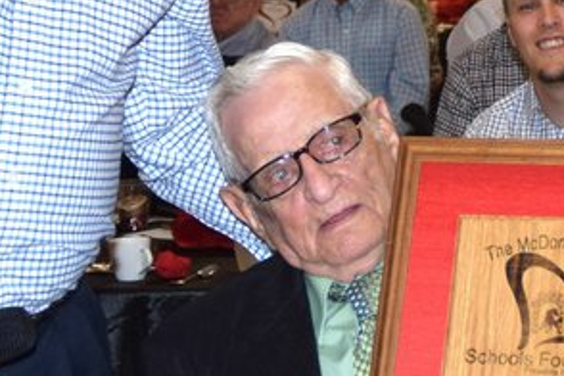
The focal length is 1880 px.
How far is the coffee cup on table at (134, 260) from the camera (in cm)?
453.5
